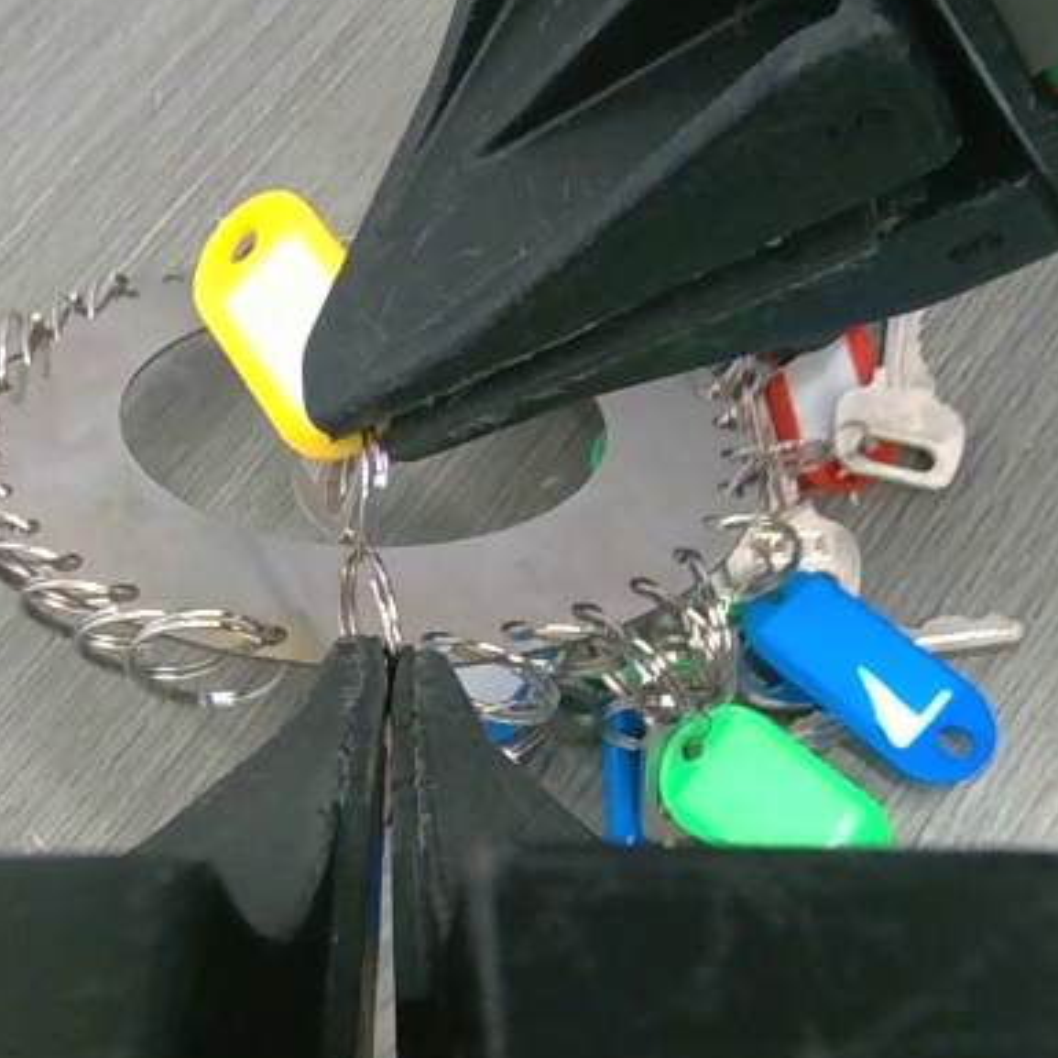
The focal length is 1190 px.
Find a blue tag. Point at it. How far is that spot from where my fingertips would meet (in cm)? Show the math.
Where the fingertips would meet: at (383, 678), depth: about 14.9 cm
Blue tag: at (828, 644), depth: about 20.6 cm
Ahead = object depth - fingertip depth = 20.6 - 14.9 = 5.7 cm
Right of the fingertips: about 7.6 cm
Down from the fingertips: about 0.1 cm
Total distance = sqrt(ahead^2 + right^2 + down^2) = sqrt(5.7^2 + 7.6^2 + 0.1^2) = 9.5 cm
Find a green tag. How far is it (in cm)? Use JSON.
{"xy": [757, 795], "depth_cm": 18.8}
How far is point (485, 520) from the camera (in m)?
0.246
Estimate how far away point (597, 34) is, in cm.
11.4
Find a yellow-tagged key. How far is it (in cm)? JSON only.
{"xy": [270, 259], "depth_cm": 15.9}
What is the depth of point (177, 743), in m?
0.241
